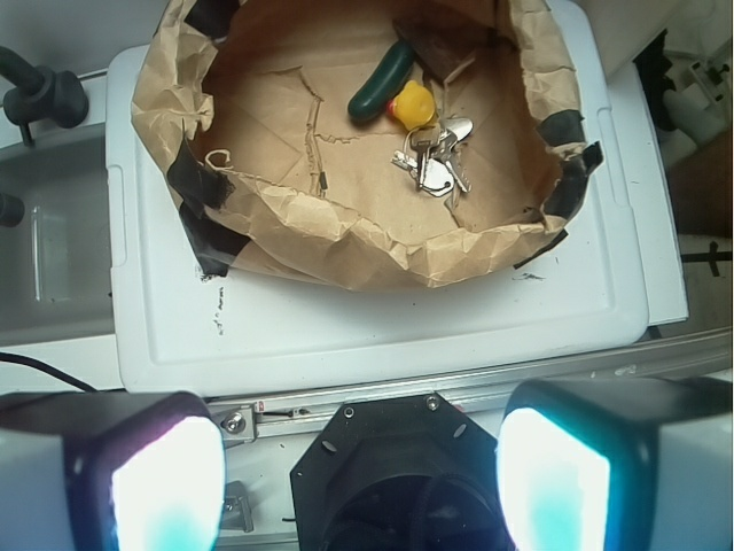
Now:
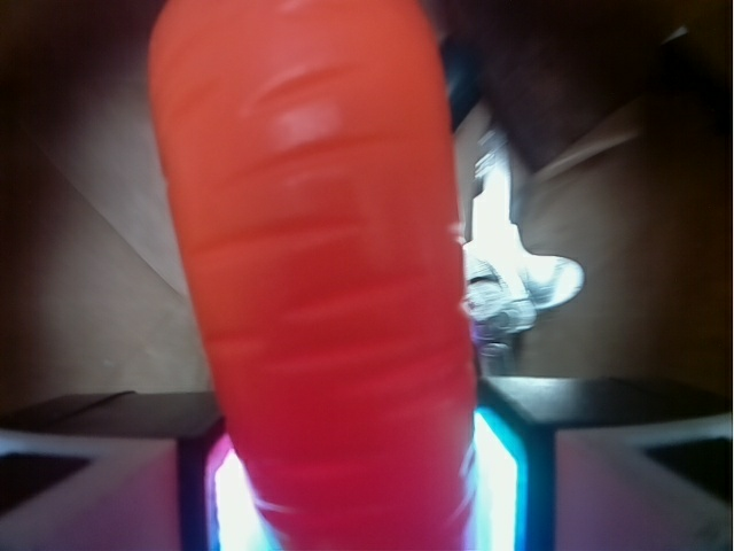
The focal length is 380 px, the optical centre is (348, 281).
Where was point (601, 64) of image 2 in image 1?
[467, 37]
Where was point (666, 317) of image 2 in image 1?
[523, 134]
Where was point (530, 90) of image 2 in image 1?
[438, 50]
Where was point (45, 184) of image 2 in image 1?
[235, 111]
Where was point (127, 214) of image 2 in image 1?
[276, 120]
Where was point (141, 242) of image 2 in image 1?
[282, 131]
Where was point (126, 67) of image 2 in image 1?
[273, 61]
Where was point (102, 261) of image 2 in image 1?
[264, 141]
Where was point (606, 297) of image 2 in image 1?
[491, 131]
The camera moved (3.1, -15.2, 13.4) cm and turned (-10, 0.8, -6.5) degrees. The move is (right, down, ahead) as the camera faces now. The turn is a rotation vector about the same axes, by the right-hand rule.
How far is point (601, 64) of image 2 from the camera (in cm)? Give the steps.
Match in image 1: (467, 37)
Lens distortion: too large to triangulate
Estimated depth: about 10.8 cm
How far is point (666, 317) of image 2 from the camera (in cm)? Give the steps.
Match in image 1: (523, 134)
Lens distortion: too large to triangulate
Estimated depth: about 12.1 cm
